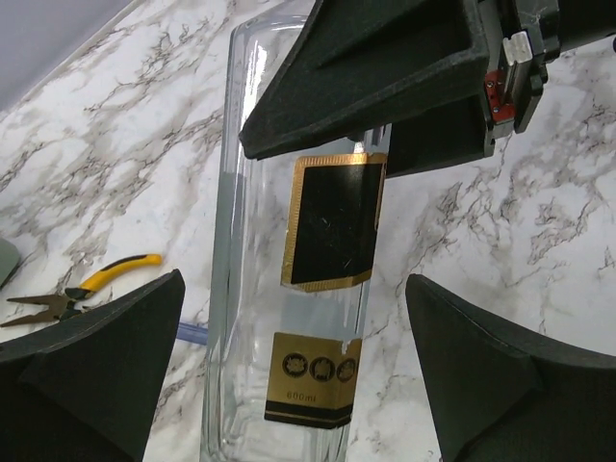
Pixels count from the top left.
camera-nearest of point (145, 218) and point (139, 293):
Point (139, 293).
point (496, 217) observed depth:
36 cm.
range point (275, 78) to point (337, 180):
4 cm.
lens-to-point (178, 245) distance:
38 cm.
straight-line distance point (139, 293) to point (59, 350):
4 cm.
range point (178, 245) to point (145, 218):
5 cm.
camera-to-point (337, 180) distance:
14 cm.
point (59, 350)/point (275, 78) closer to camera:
Point (59, 350).
